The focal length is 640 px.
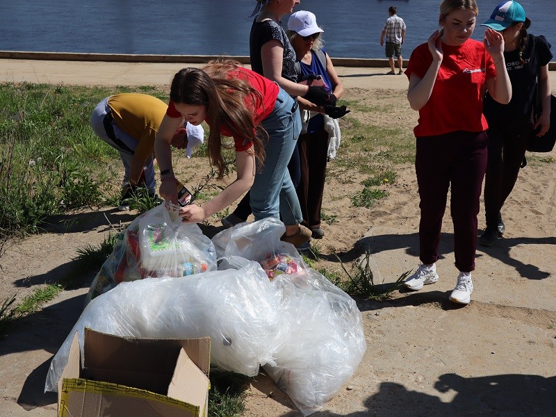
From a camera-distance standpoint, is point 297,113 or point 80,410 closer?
point 80,410

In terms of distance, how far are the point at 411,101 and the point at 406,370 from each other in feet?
4.55

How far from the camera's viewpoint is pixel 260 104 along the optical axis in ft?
10.5

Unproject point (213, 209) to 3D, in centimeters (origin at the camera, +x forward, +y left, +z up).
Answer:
(309, 32, -1)

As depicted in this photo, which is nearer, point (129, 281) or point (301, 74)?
point (129, 281)

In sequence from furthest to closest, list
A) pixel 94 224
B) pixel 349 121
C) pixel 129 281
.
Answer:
pixel 349 121 > pixel 94 224 > pixel 129 281

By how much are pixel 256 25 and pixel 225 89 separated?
1030 millimetres

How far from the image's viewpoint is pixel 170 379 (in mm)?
2613

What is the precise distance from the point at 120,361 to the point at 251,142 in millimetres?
1155

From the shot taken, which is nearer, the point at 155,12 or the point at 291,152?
the point at 291,152

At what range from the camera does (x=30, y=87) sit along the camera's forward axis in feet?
31.6

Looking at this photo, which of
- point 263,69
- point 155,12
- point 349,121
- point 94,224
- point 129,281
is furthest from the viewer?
point 155,12

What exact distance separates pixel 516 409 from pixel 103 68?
461 inches

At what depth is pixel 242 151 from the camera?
3.04 meters

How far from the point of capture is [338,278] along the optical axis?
398 cm

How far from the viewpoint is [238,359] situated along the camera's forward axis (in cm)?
274

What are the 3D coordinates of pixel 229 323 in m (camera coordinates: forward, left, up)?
(2.71, 0.21, -0.49)

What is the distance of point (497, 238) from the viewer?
466cm

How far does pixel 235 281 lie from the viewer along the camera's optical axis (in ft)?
9.45

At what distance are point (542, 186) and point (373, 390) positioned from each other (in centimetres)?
345

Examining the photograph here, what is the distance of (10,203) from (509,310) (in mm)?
3385

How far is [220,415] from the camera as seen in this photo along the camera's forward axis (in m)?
2.71

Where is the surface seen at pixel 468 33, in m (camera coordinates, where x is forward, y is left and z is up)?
(3.30, -0.99, 0.91)
